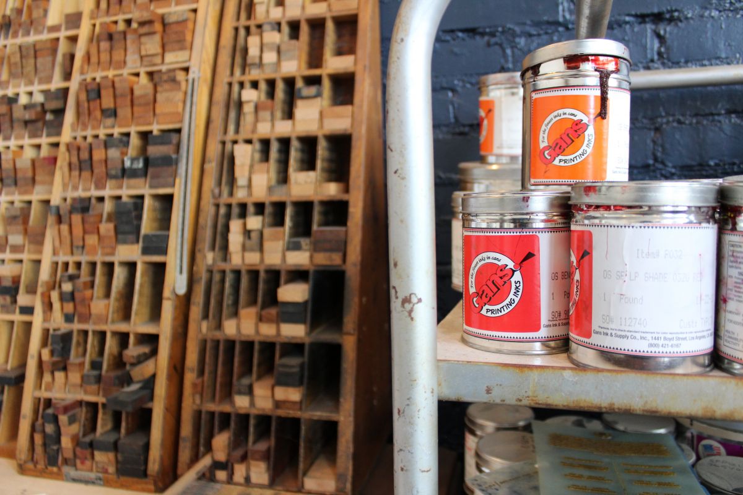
**Question:** For my lab report, what is the width of the orange label at column 579, row 136?
Options: 0.072 m | 0.102 m
**Answer:** 0.072 m

**Question:** For my lab report, what is the width of the can on lower shelf at column 643, row 275?
Options: 0.040 m | 0.368 m | 0.084 m | 0.176 m
**Answer:** 0.084 m

**Question:** Which of the orange label at column 579, row 136 and the can lid at column 647, row 193 is at the greater distance from the camera?
Options: the orange label | the can lid
**Answer:** the orange label

**Question:** What depth would a depth sensor at the camera report for the red label at column 581, row 283?
Options: 0.660 m | 0.429 m
**Answer:** 0.429 m

**Question:** How big is the red label at column 581, row 283 along its longest side?
Options: 0.149 m | 0.223 m | 0.100 m | 0.067 m
**Answer:** 0.067 m

